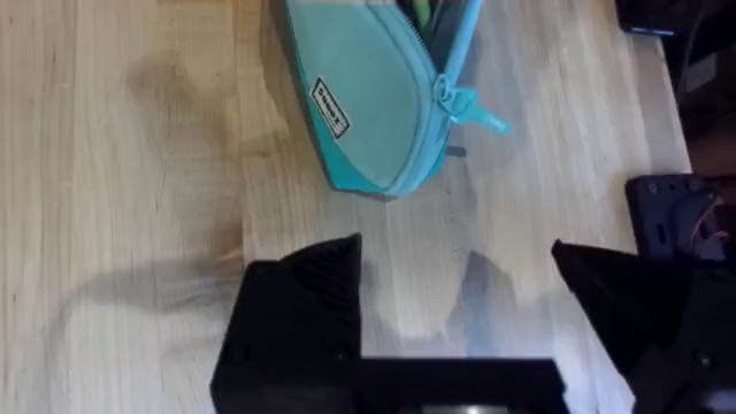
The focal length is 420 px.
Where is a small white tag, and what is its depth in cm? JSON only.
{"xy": [334, 115], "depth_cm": 23.8}
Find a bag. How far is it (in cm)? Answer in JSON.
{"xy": [386, 104], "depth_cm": 21.1}
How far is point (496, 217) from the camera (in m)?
0.299
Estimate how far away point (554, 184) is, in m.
0.315
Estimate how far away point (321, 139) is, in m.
0.266
